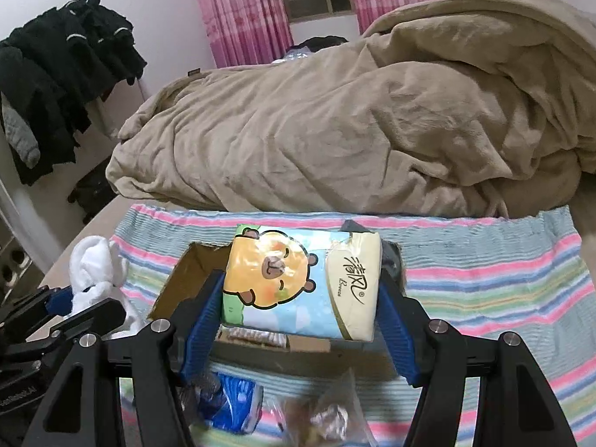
Width of the tissue pack @ <298, 278> please. In cm, please. Answer: The width across the tissue pack @ <298, 278> works out to 4.3 cm.
how far is it the tan blanket @ <368, 113> to the tissue pack @ <298, 278>
In cm, please. Answer: A straight line from the tan blanket @ <368, 113> to the tissue pack @ <298, 278> would be 30.0 cm long.
Tell me: the white cloth @ <93, 270> or the tan blanket @ <368, 113>, which is nearer the camera? Answer: Looking at the white cloth @ <93, 270> and the tan blanket @ <368, 113>, the camera sits closer to the white cloth.
Distance, the blue packet @ <233, 396> to the white cloth @ <93, 270>? In cm, please. Answer: distance from the blue packet @ <233, 396> to the white cloth @ <93, 270> is roughly 17.1 cm
